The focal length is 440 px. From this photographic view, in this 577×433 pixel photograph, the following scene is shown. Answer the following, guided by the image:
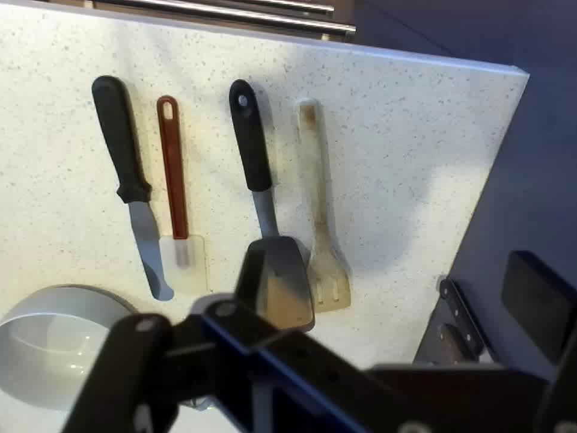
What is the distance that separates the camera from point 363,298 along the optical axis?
0.543 meters

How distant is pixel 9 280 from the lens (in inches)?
20.81

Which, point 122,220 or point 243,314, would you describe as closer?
point 243,314

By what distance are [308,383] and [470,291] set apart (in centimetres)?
44.2

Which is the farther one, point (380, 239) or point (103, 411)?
point (380, 239)

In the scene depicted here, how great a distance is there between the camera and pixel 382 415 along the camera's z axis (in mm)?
73

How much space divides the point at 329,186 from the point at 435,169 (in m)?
0.110

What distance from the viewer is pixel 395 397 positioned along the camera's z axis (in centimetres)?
7.7

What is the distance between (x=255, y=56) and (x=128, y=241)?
0.815 ft

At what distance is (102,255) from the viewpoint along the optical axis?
1.653 feet

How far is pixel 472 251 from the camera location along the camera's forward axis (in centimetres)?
47.4

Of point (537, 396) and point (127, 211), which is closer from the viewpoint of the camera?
point (537, 396)

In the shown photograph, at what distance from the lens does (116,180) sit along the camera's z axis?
1.462 ft

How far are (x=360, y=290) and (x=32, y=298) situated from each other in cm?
38.4

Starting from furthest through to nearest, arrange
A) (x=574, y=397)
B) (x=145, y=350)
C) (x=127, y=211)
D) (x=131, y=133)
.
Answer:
(x=127, y=211) > (x=131, y=133) > (x=145, y=350) > (x=574, y=397)

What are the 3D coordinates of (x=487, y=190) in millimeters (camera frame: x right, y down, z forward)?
(205, -27, 449)

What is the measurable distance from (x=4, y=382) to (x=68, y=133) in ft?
1.142

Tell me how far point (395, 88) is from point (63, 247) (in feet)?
1.287

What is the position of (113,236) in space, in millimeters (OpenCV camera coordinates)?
(-192, 22, 489)

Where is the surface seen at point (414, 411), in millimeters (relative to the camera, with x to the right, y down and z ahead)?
(21, 33, 74)

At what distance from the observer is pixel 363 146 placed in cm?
43.0

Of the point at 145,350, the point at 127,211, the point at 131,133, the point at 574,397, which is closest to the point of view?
the point at 574,397

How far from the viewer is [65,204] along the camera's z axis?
464 millimetres
